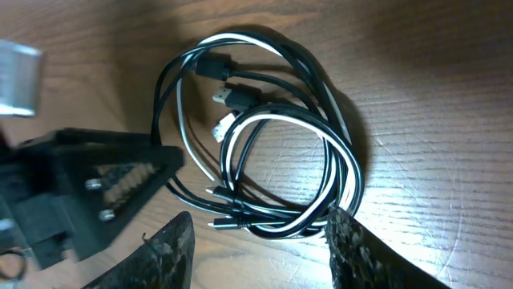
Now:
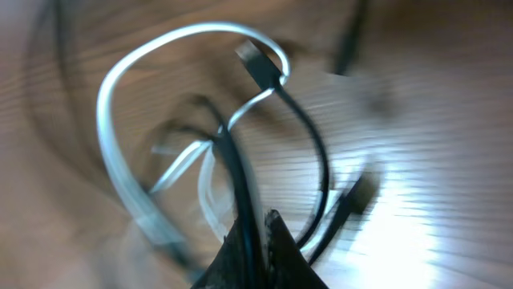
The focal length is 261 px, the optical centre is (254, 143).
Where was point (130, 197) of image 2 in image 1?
hidden
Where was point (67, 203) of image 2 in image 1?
hidden
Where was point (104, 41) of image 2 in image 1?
[143, 14]
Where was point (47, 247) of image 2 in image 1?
hidden
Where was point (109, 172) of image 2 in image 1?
hidden
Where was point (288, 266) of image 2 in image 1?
on the gripper
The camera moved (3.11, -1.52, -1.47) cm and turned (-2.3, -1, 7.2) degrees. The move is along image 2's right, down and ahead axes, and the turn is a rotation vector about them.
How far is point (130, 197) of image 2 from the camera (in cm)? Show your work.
Match in image 1: hidden, so can't triangulate
Depth ≈ 31.1 cm
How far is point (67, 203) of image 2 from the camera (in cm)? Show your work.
Match in image 1: hidden, so can't triangulate
Depth ≈ 41.3 cm
